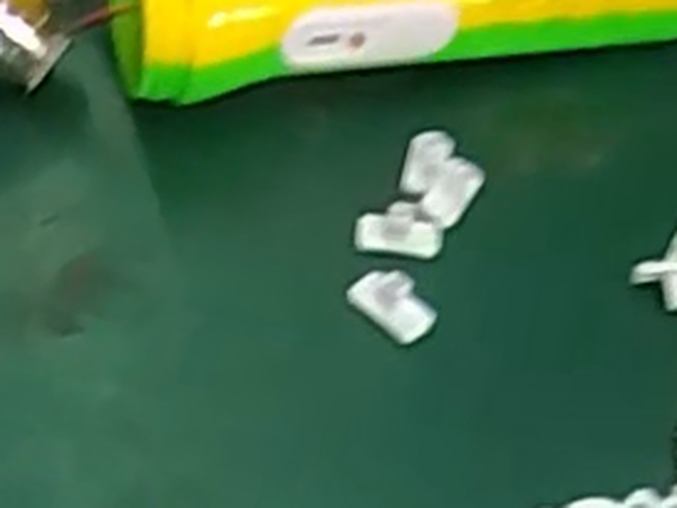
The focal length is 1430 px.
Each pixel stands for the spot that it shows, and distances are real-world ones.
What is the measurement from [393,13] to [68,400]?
13.2 centimetres

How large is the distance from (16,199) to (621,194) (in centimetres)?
15.6

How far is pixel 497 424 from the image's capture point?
1.071ft

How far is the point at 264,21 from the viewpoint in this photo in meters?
0.36

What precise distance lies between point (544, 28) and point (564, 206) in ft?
0.19

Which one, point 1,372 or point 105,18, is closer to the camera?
point 1,372

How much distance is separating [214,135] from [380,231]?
0.05 m

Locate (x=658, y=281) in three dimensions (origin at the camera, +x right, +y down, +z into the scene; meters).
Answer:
(0.079, 0.007, 0.356)

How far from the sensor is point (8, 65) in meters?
0.37

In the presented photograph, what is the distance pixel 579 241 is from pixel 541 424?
0.188 ft

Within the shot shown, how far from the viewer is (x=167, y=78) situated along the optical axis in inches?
14.36

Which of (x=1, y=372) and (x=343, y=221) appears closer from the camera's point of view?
(x=1, y=372)

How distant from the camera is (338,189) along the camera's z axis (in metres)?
0.37

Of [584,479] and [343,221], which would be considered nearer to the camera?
[584,479]

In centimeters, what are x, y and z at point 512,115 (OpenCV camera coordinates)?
(4.8, -3.8, 39.4)

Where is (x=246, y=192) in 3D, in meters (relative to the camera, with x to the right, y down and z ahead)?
(-0.024, -0.016, 0.368)

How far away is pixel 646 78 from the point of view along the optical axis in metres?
0.41

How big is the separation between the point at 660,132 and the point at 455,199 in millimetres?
65

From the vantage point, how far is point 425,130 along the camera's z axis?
378 millimetres

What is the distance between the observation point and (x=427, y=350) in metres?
0.34

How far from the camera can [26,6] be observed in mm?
363
